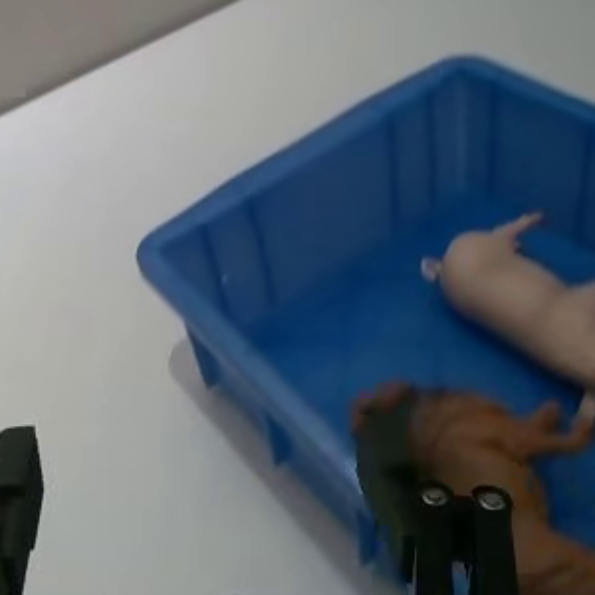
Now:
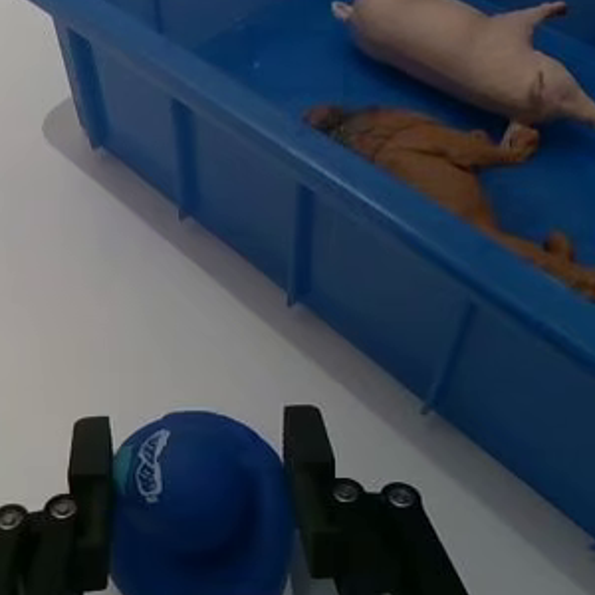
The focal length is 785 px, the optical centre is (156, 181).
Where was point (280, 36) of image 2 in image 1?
[379, 282]
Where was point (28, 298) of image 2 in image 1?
[144, 528]
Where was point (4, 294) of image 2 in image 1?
[125, 522]
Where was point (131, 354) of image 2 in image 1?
[224, 593]
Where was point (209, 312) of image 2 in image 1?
[293, 559]
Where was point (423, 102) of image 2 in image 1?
[506, 360]
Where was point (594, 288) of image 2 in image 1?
out of view
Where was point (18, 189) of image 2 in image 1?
[144, 420]
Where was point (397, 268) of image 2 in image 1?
hidden
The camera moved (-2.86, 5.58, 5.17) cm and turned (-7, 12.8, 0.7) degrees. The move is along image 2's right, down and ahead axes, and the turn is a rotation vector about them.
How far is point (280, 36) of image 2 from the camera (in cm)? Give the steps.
Same point in image 1: (379, 282)
Lens distortion: small
Without the rotation = (379, 282) rotated by (7, -12.8, -0.7) degrees = (197, 182)
Disparity in y = 182 - 36 = 146 px
Pixels from centre = 182 - 181 = 1 px
Depth = (focal length · move down - pixels from centre · move ahead) / disparity = (785 · 5.58 - 1 · 5.17) / 146 = (4380.3 - 5.17) / 146 = 4375.13 / 146 = 30.0 cm
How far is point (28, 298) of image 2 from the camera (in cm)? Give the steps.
Same point in image 1: (144, 528)
Lens distortion: small
Without the rotation = (144, 528) rotated by (7, -12.8, -0.7) degrees = (-27, 427)
Disparity in y = 427 - 298 = 129 px
Pixels from centre = 427 - 181 = 246 px
Depth = (focal length · move down - pixels from centre · move ahead) / disparity = (785 · 5.58 - 246 · 5.17) / 129 = (4380.3 - 1271.82) / 129 = 3108.48 / 129 = 24.1 cm
